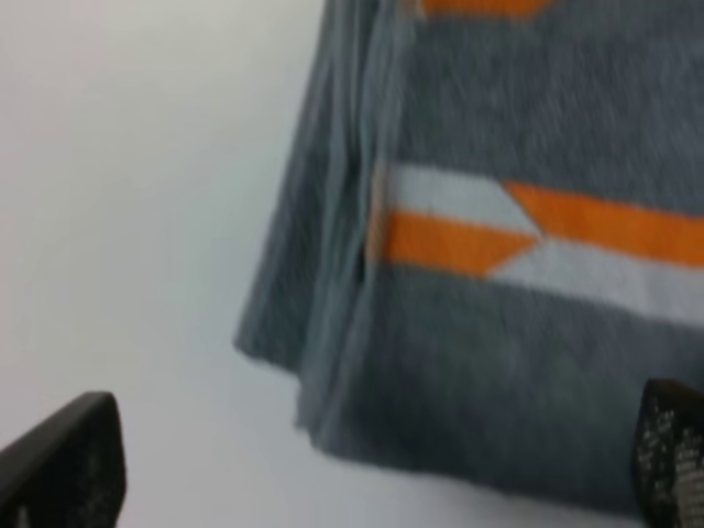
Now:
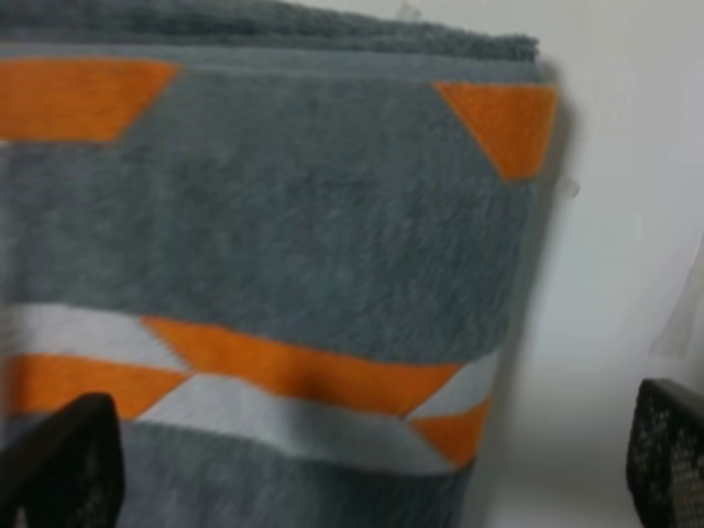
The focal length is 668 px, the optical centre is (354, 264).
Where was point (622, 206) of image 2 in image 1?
out of view
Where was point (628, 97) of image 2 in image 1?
out of view
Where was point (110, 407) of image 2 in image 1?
on the gripper
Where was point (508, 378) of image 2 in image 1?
out of view
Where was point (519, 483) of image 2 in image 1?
out of view
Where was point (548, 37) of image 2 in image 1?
out of view
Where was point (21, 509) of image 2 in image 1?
on the gripper
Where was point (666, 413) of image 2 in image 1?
on the gripper
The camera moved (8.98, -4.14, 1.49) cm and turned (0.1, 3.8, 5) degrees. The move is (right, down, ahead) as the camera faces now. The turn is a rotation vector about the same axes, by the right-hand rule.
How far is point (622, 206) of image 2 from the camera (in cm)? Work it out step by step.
Same point in image 1: out of view, so can't triangulate
Depth ≈ 20.2 cm
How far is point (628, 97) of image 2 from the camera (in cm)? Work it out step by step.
Same point in image 1: out of view, so can't triangulate
Depth ≈ 19.5 cm
